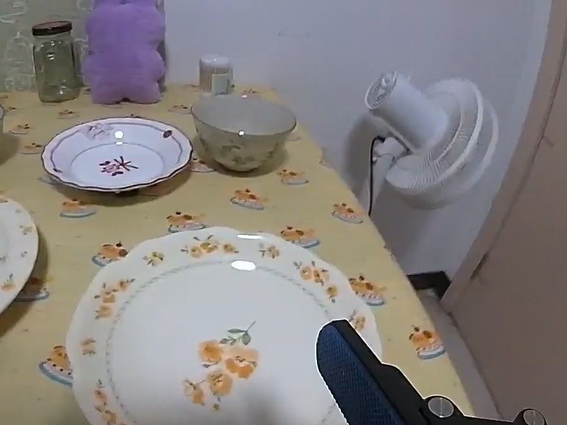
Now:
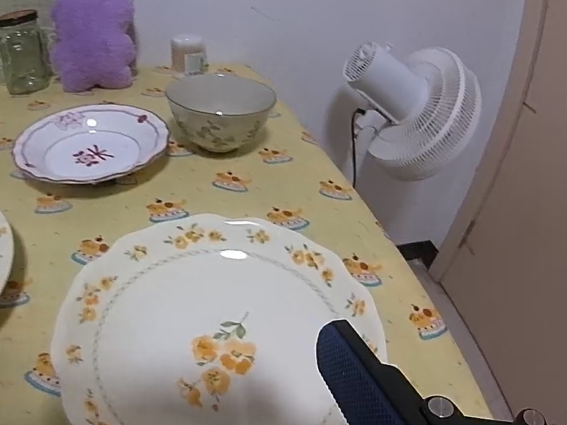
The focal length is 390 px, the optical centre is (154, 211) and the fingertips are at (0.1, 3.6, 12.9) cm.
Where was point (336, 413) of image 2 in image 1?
[331, 417]
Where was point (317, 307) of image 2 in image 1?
[320, 320]
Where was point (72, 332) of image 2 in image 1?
[87, 327]
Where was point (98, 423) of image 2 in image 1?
[106, 411]
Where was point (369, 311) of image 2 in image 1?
[369, 327]
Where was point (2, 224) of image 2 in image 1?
[29, 223]
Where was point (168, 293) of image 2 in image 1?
[181, 298]
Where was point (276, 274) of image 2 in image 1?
[283, 287]
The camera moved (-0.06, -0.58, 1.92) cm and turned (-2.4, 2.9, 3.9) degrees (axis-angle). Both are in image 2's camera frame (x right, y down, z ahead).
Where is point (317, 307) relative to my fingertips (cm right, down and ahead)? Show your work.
In image 1: (320, 320)
Lens distortion: too large to triangulate
Depth ≈ 25.8 cm
Right of the camera ≈ 11.8 cm
Down from the camera ≈ 6.9 cm
Offset = (right, down, depth) - fingertips = (11.8, 6.9, 25.8) - (0.1, 3.6, 12.9) = (11.7, 3.3, 12.9) cm
Is that point where the fingertips would close? no
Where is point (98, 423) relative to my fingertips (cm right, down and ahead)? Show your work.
In image 1: (106, 411)
Lens distortion: too large to triangulate
Depth ≈ 18.8 cm
Right of the camera ≈ -3.0 cm
Down from the camera ≈ 11.5 cm
Offset = (right, down, depth) - fingertips = (-3.0, 11.5, 18.8) - (0.1, 3.6, 12.9) = (-3.1, 7.9, 5.9) cm
Is that point where the fingertips would close? no
